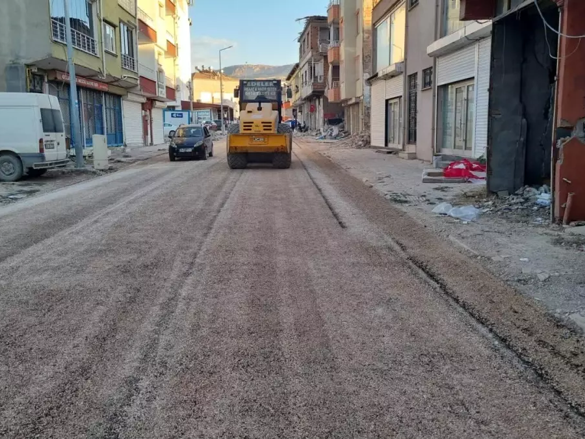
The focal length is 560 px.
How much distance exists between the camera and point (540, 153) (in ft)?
36.8

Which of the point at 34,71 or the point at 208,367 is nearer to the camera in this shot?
the point at 208,367

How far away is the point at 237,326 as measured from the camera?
14.7 ft

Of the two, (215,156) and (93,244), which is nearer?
(93,244)

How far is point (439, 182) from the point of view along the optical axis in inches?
564

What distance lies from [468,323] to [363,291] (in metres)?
1.13

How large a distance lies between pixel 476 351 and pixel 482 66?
45.4 feet

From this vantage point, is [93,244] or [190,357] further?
[93,244]

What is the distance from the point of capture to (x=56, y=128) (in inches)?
646

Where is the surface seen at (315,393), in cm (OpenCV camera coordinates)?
(14, 107, 343)

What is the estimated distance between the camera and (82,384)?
349cm

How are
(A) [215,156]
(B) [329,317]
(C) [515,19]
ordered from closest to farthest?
(B) [329,317] → (C) [515,19] → (A) [215,156]

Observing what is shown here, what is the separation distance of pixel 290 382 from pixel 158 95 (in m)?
42.0

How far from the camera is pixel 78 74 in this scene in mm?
25454

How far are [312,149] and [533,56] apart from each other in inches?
881

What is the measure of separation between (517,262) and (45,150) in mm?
13643

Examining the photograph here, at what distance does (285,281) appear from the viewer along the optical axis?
5.75 meters

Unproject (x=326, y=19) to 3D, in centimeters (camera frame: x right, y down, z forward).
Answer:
(356, -2095, 5865)

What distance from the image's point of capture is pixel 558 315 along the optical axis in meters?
4.80

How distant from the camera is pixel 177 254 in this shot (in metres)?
6.80

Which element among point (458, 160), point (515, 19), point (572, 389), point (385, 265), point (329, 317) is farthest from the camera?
point (458, 160)

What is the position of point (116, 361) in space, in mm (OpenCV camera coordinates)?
(-1220, 984, 3813)

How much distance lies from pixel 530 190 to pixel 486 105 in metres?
5.94
